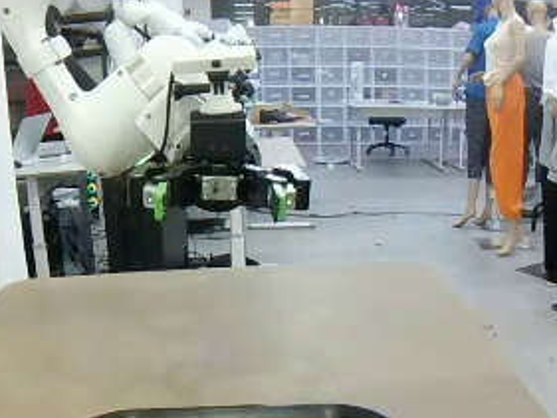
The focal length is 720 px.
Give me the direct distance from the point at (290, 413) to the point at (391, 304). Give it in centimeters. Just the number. 30
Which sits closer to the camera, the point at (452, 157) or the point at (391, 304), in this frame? point at (391, 304)
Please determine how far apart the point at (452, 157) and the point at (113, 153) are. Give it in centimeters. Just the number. 558
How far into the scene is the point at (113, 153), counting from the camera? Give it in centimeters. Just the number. 68
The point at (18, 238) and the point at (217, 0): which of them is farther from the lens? point at (217, 0)
